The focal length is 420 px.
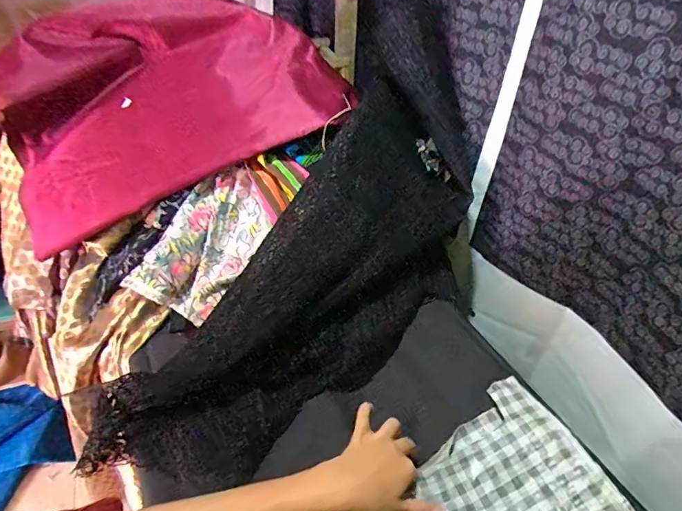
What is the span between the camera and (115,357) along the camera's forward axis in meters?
0.593

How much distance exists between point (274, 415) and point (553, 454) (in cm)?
31.9

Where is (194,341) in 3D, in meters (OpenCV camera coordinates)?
(-0.168, 0.099, 0.478)

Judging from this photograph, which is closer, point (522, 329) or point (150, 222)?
point (150, 222)

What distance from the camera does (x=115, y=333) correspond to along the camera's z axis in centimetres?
59.2

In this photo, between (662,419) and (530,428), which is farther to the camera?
(662,419)

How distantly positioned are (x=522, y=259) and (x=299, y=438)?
1.623 ft

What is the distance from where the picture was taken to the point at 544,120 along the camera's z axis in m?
0.632

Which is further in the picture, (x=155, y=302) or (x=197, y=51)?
(x=197, y=51)

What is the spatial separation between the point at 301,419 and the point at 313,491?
0.436ft

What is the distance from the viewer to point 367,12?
1020mm

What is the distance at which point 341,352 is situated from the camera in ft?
1.847

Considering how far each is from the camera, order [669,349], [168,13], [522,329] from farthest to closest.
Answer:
[522,329], [168,13], [669,349]

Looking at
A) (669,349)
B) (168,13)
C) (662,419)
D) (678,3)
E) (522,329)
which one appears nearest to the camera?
(678,3)

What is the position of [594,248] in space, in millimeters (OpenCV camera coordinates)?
(384, -10, 646)

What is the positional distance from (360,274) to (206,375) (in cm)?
23.4

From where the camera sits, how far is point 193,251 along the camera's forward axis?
60.5cm

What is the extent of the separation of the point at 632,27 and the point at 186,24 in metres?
0.654

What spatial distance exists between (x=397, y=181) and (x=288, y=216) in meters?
0.191

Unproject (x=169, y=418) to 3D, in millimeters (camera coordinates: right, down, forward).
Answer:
(-191, 182, 461)

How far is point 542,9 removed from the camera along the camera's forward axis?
0.590 m

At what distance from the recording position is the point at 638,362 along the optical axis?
24.16 inches

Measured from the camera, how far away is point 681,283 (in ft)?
1.782
